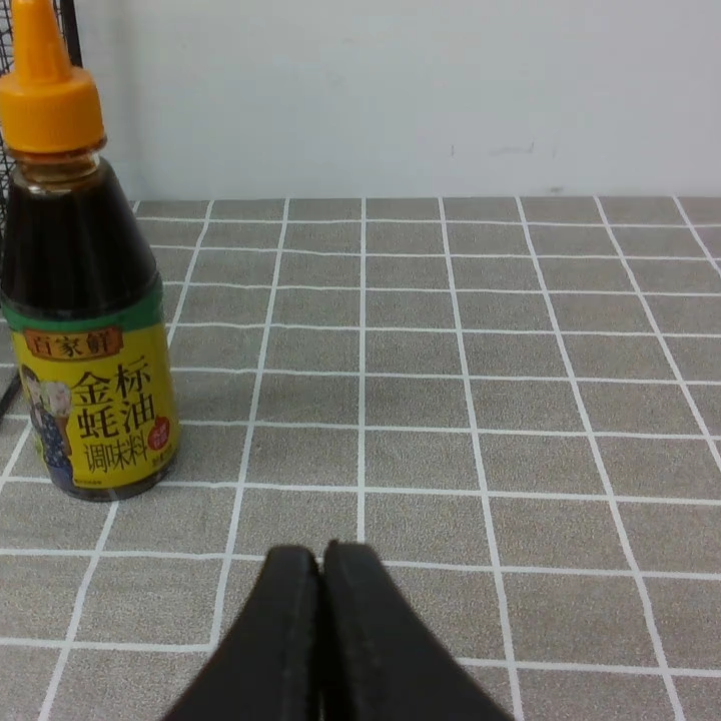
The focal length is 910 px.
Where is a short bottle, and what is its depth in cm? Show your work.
Position in the image: (78, 263)
Opposite edges: (2, 258), (143, 238)
Size in pixels = √((143 − 2)² + (258 − 238)²) = 142 px
Real size ≈ 5.0 cm
Distance = focal length × real size ÷ size in pixels = 910 × 5.0 ÷ 142 = 32.0 cm
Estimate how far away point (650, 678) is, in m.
0.303
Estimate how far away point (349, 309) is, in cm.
49.7
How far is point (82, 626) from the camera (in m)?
0.322
